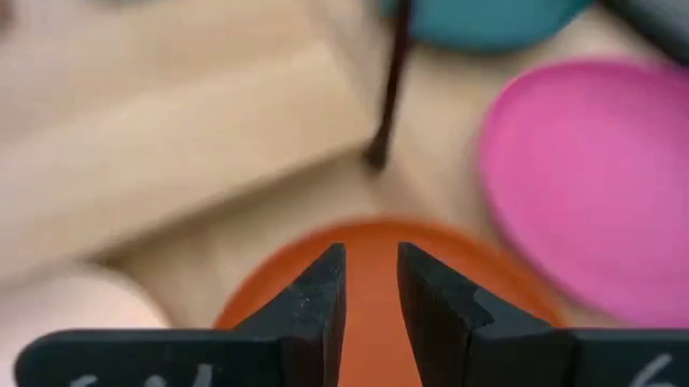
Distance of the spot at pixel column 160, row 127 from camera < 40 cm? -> Yes
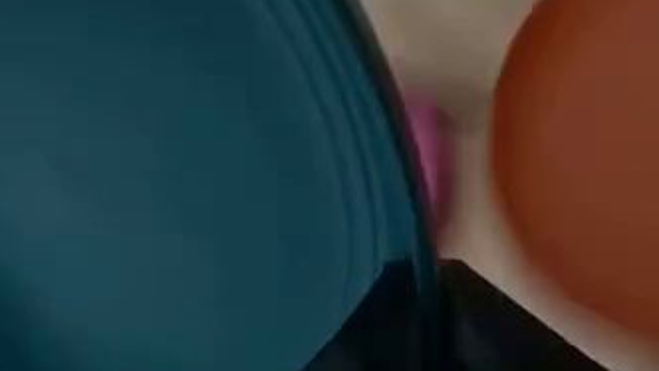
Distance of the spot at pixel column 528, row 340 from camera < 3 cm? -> No
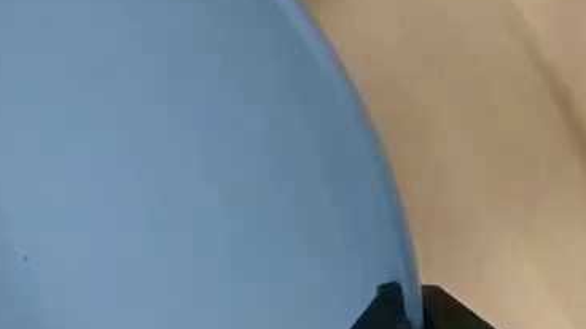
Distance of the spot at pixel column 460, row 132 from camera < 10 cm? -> No
